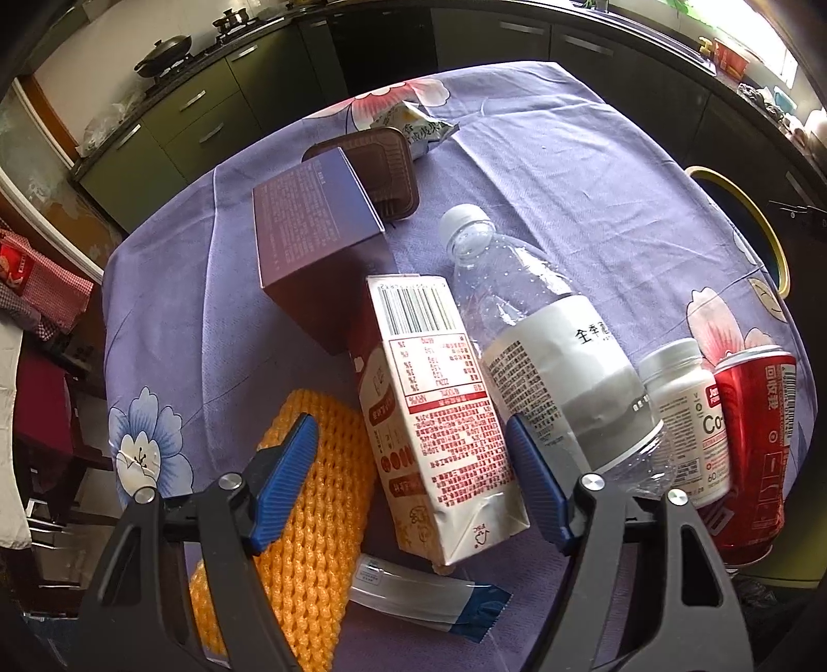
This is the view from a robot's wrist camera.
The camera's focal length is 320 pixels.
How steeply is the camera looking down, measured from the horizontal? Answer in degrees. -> 66
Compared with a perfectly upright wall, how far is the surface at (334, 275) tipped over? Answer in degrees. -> 3
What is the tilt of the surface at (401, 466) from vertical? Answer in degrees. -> 33
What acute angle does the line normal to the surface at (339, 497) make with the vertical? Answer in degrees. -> 41
